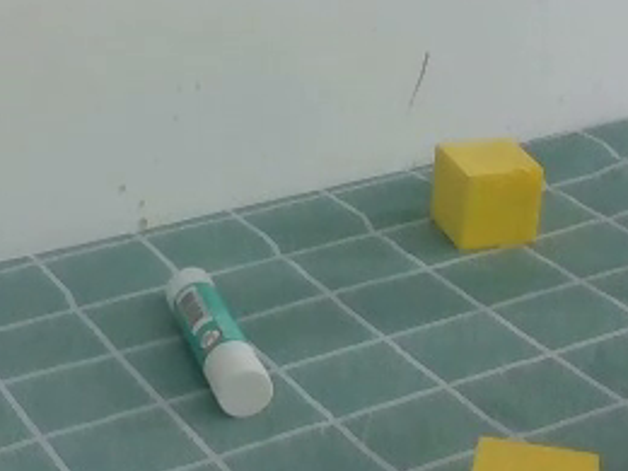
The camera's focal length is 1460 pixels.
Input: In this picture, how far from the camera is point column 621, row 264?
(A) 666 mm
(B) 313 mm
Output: (A) 666 mm
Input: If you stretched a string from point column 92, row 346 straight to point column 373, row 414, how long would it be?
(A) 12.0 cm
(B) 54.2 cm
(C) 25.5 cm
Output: (A) 12.0 cm
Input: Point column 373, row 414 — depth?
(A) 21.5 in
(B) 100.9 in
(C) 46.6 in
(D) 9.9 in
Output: (A) 21.5 in
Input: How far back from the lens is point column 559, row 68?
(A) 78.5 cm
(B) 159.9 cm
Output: (A) 78.5 cm
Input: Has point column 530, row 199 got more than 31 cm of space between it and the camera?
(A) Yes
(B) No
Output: (A) Yes
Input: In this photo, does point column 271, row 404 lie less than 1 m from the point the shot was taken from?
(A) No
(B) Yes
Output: (B) Yes
